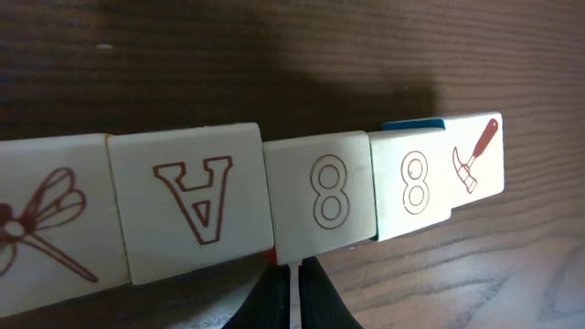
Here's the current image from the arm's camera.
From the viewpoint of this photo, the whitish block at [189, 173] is 6.1cm away.
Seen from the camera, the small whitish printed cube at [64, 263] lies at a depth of 5.2cm.
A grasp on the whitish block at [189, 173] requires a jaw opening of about 2.9cm.
